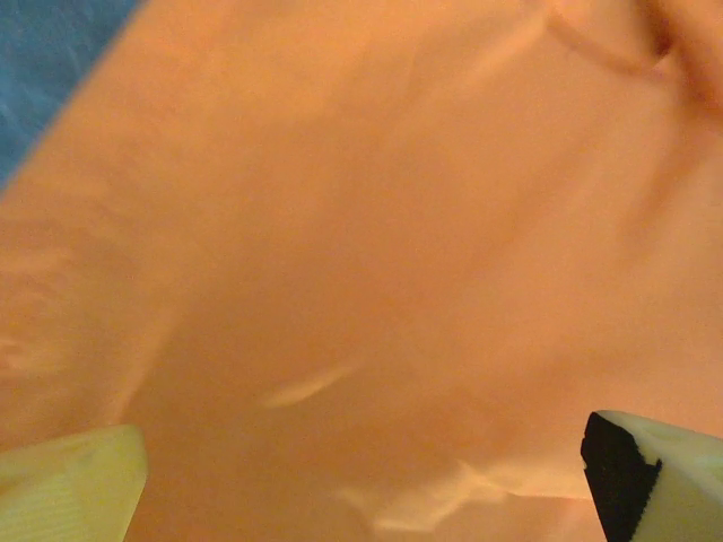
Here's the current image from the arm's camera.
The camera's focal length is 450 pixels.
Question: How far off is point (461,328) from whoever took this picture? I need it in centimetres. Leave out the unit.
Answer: 15.9

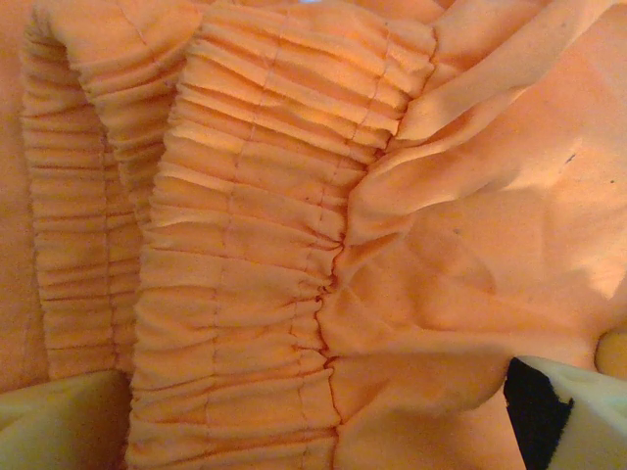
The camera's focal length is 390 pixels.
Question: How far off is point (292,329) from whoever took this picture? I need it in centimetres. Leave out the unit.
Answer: 8.9

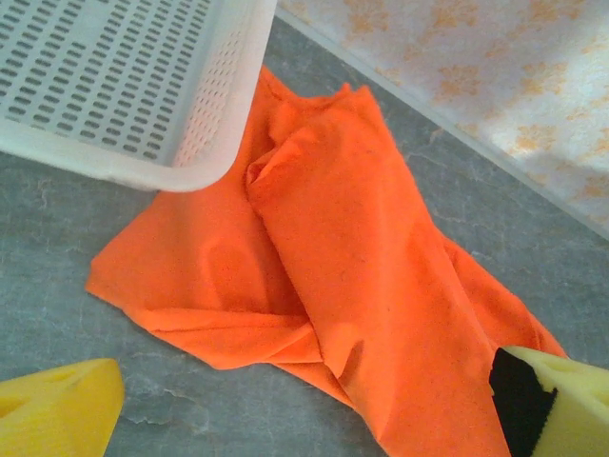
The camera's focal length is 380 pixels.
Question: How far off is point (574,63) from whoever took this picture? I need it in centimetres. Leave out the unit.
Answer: 41.2

